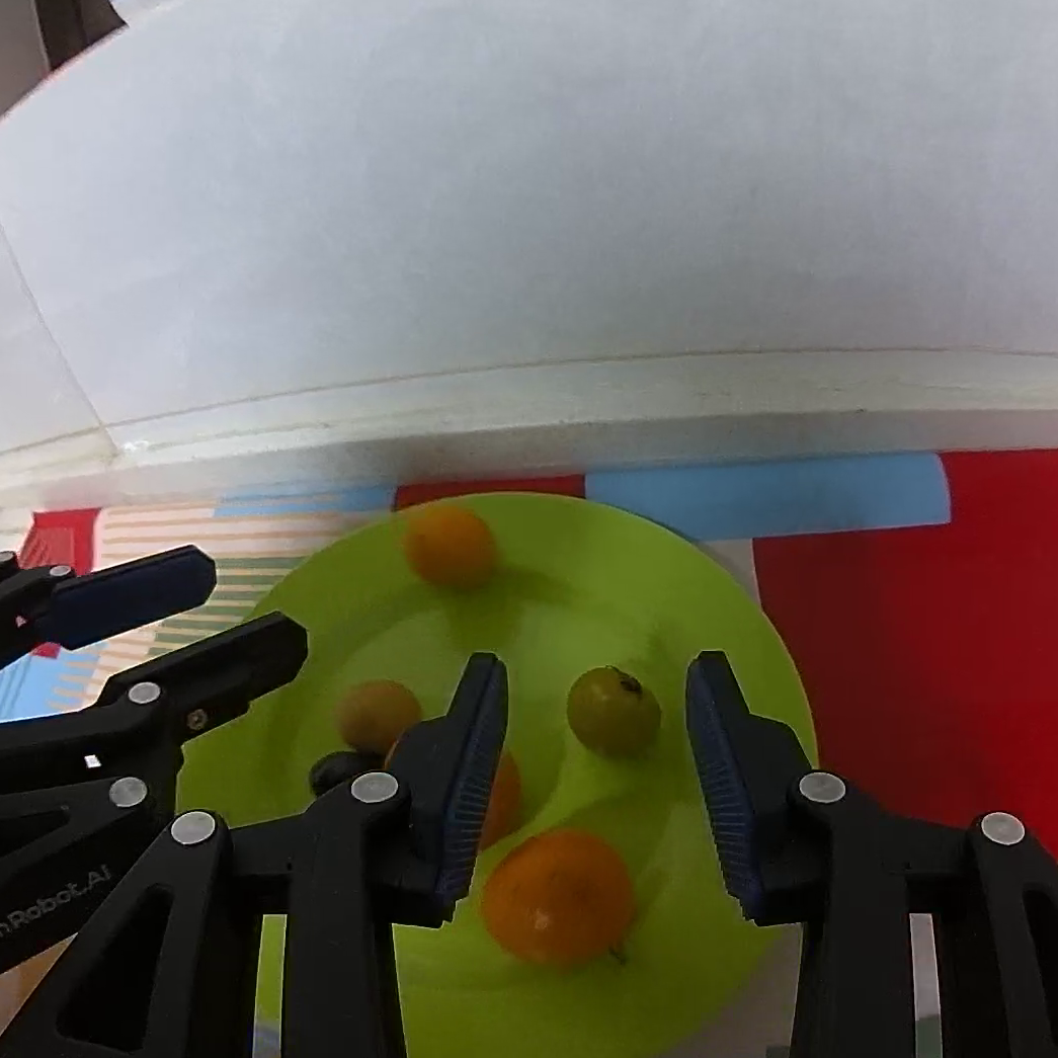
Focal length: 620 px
In this photo, the way the orange seen at (449, 546) must go, left or right, to reach the lime green plate seen at (718, 614) is right.
The horizontal direction the orange seen at (449, 546) must move in the image to reach the green fruit seen at (614, 707) is right.
Vertical direction of the orange seen at (449, 546) from the green fruit seen at (614, 707) in the frame: up
Left/right direction to push the tan fruit seen at (377, 714) to the lime green plate seen at (718, 614): right.
Along the image's vertical axis, the orange seen at (449, 546) is displaced from the tan fruit seen at (377, 714) in this direction: up.
